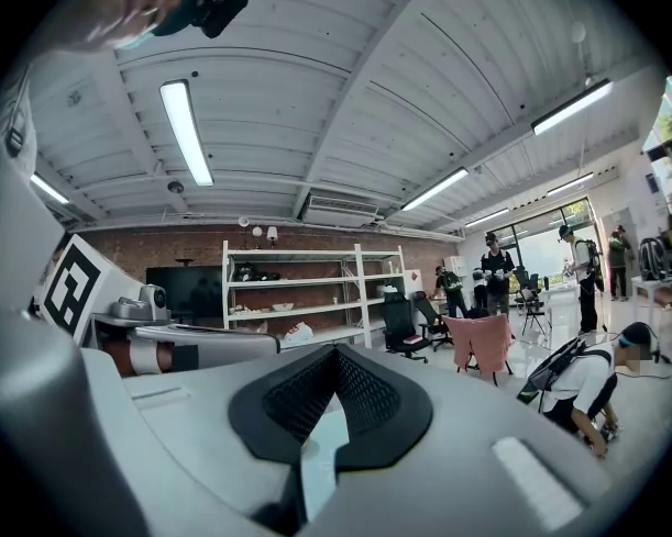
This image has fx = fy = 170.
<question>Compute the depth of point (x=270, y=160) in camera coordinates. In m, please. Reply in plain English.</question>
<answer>1.77 m from the camera.</answer>
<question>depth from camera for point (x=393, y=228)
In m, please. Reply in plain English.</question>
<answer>Roughly 3.46 m from the viewpoint.</answer>
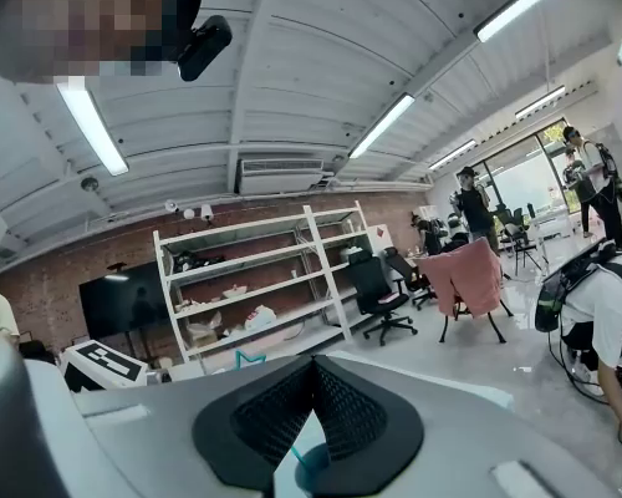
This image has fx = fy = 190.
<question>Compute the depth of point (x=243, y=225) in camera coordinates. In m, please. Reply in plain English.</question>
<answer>2.28 m from the camera.</answer>
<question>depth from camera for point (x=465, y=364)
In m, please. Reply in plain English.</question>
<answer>Roughly 0.98 m from the viewpoint.</answer>
